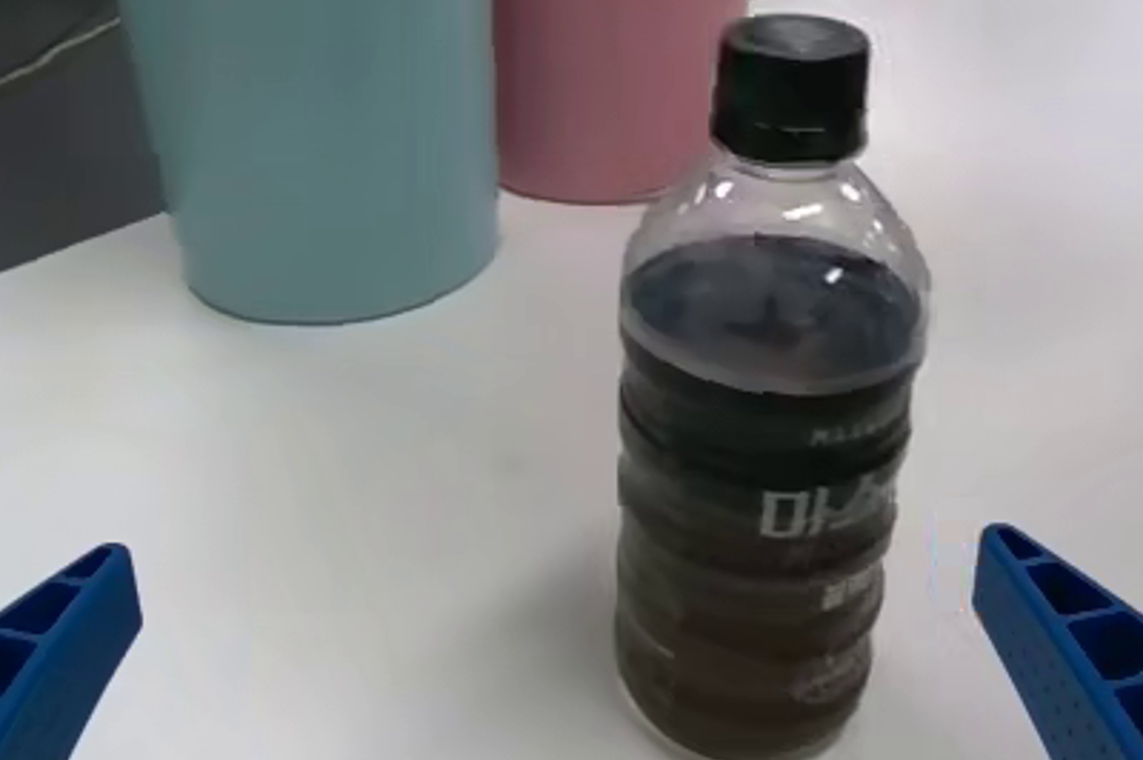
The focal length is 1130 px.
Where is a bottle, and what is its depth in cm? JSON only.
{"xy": [764, 401], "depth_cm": 22.7}
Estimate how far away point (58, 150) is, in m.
2.892
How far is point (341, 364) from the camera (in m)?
0.448
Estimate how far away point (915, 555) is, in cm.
34.4
